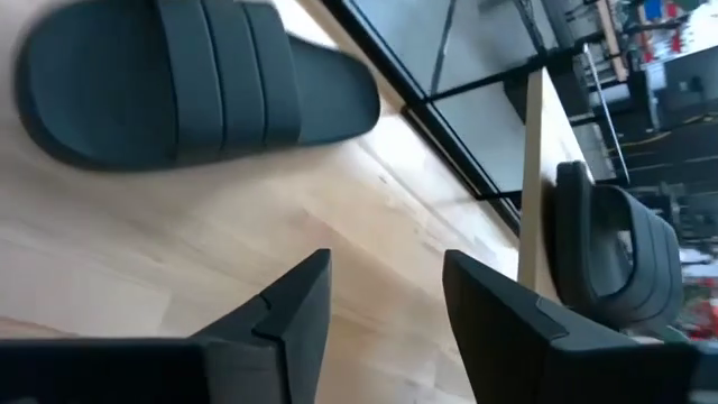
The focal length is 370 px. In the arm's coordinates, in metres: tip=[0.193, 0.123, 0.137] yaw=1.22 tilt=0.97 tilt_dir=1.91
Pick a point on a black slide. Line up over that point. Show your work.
Black slide: at (165, 83)
Where the gripper would land: (177, 274)
Gap right in the picture ~ -0.031 m
Gap up in the picture ~ 0.096 m
Picture right, in the arm's axes = (cos(yaw), sin(yaw)) = (cos(1.22), sin(1.22)) = (0.344, 0.939)
Picture up, in the arm's axes = (-sin(yaw), cos(yaw)) = (-0.939, 0.344)
Move = gap right * picture right + gap up * picture up = -0.031 * (0.344, 0.939) + 0.096 * (-0.939, 0.344) = (-0.101, 0.004) m
Target = tip + move = (0.193, 0.123) + (-0.101, 0.004) = (0.092, 0.127) m
Length of the move = sqrt((-0.101)**2 + 0.004**2) = 0.101 m
Lined up before moving (within 0.02 m)? 0.101 >= 0.02, so no
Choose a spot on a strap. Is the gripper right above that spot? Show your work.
Strap: at (198, 97)
Where the gripper would land: (177, 274)
Gap right in the picture ~ -0.021 m (as if seen from straight overhead; perspective puts the point's pixel right of the landing spot)
Gap up in the picture ~ 0.085 m
Picture right, in the arm's axes = (cos(yaw), sin(yaw)) = (cos(1.22), sin(1.22)) = (0.344, 0.939)
Picture up, in the arm's axes = (-sin(yaw), cos(yaw)) = (-0.939, 0.344)
Move = gap right * picture right + gap up * picture up = -0.021 * (0.344, 0.939) + 0.085 * (-0.939, 0.344) = (-0.087, 0.010) m
Target = tip + move = (0.193, 0.123) + (-0.087, 0.010) = (0.106, 0.133) m
Length of the move = sqrt((-0.087)**2 + 0.010**2) = 0.088 m
Lined up (within 0.02 m)? 0.088 >= 0.02, so no
